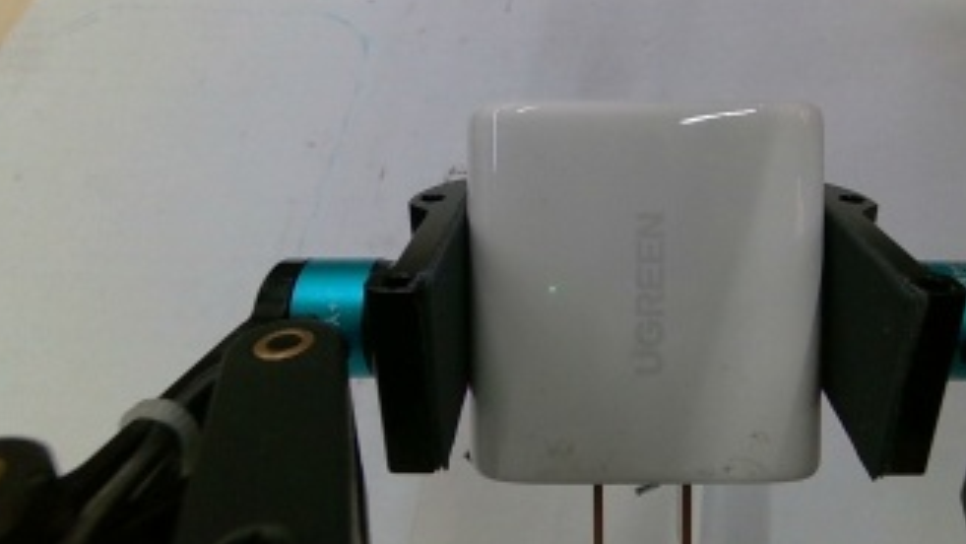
the white charging adapter at pixel (645, 205) real width	1.6 in.
lens-to-white charging adapter at pixel (645, 205) distance	3.0 in.
